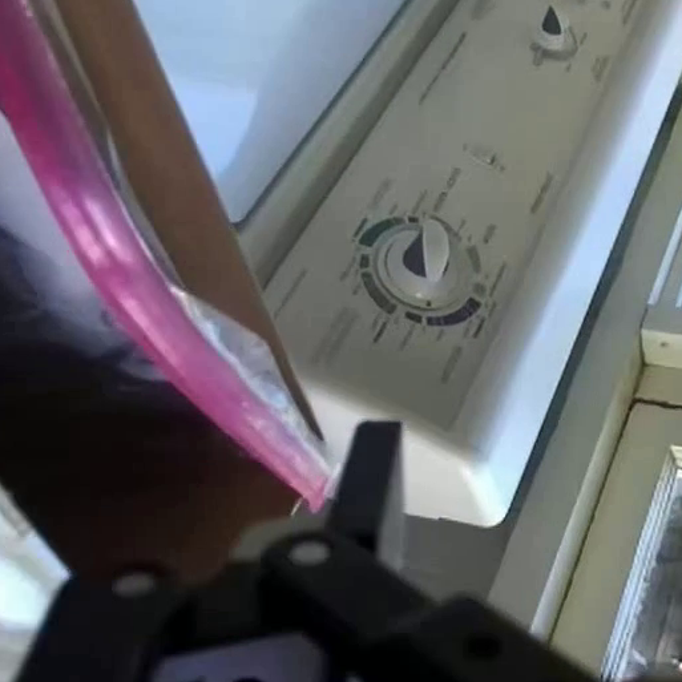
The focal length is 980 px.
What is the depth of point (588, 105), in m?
0.818
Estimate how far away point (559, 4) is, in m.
0.865
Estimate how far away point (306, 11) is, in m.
0.668
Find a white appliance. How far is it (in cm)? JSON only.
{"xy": [440, 267], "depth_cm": 67.3}
